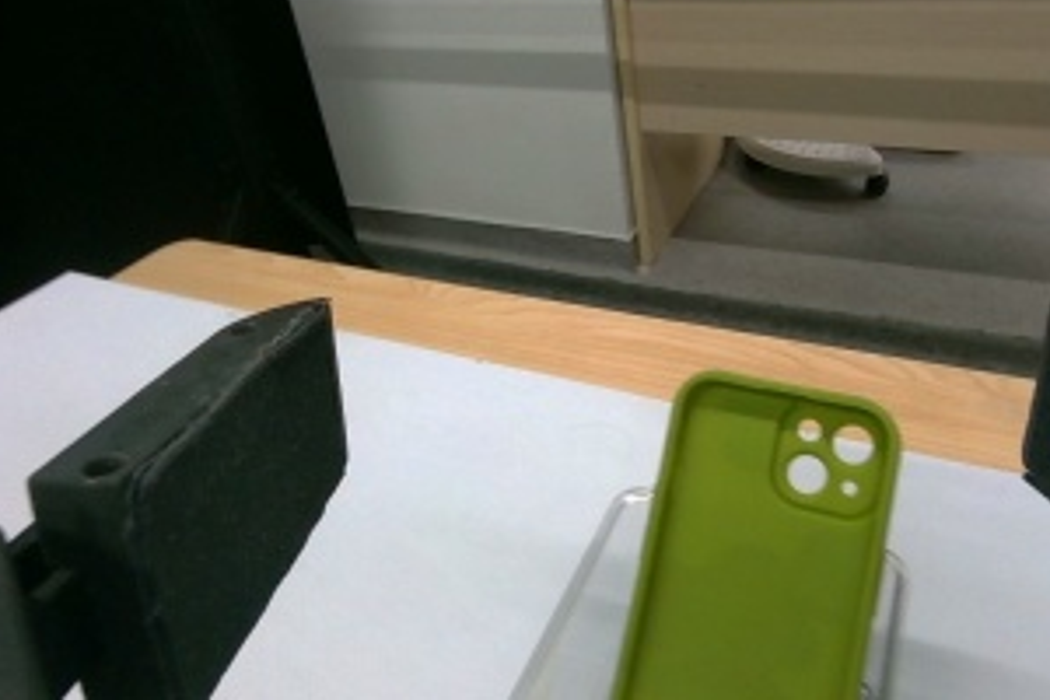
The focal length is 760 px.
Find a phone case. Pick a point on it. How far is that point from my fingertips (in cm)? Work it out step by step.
Where the fingertips would meet: at (677, 336), depth ≈ 11.2 cm
Phone case: at (764, 533), depth ≈ 25.2 cm
Ahead = object depth − fingertip depth = 25.2 − 11.2 = 14.0 cm
Right of the fingertips ≈ 4.0 cm
Down from the fingertips ≈ 7.6 cm
Straight-line distance = √(ahead² + right² + down²) = √(14.0² + 4.0² + 7.6²) = 16.4 cm
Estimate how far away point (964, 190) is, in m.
1.897
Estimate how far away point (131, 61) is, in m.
1.380
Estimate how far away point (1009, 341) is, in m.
1.418
